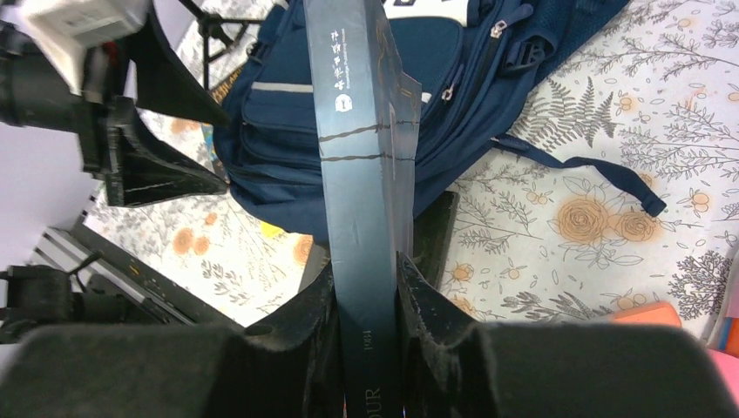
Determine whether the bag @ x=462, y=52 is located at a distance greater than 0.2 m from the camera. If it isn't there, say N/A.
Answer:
yes
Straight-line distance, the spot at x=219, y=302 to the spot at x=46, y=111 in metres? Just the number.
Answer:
0.30
